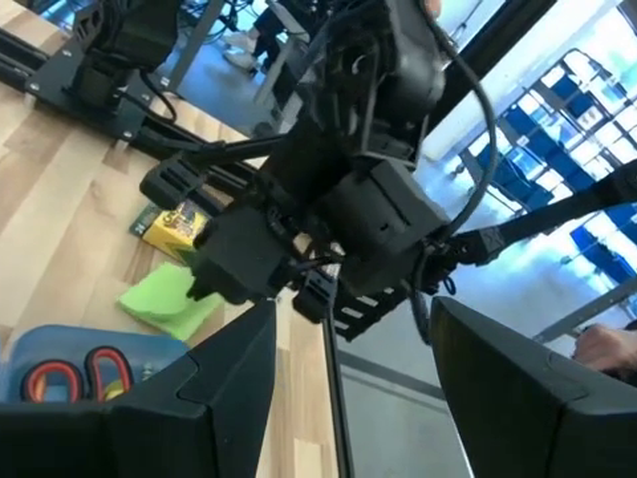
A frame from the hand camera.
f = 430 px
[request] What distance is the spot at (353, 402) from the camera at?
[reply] Its depth is about 1825 millimeters.
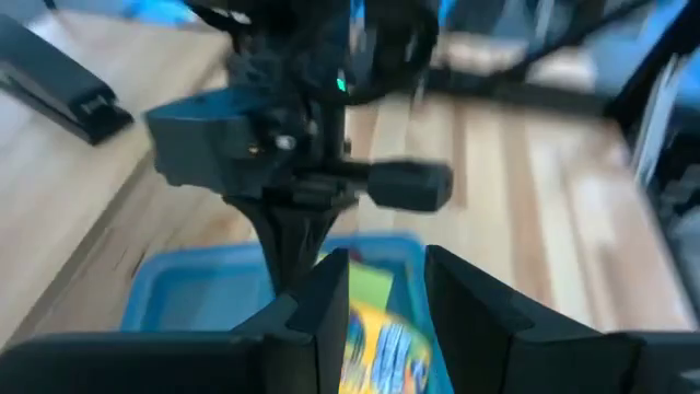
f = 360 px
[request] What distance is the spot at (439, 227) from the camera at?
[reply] Its depth is about 421 millimeters.
